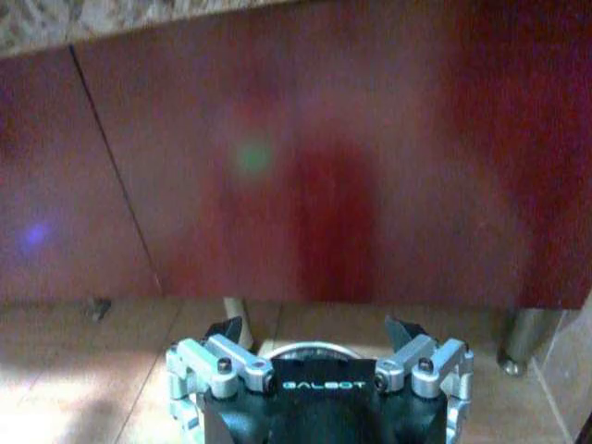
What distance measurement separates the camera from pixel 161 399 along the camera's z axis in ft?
2.25

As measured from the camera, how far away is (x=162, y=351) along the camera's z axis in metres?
0.79
